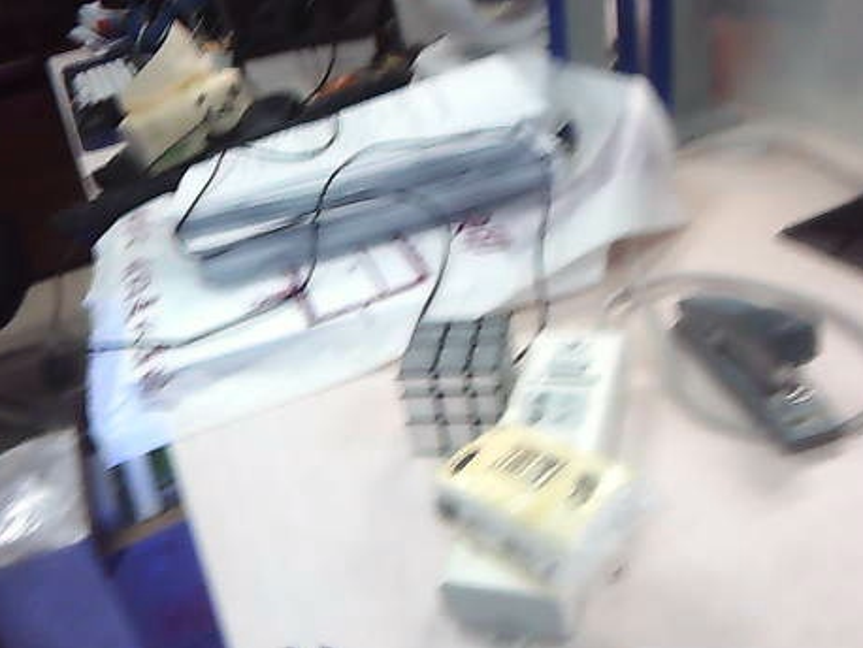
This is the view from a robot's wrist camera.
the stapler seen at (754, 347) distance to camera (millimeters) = 453
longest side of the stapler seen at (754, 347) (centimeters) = 10.3
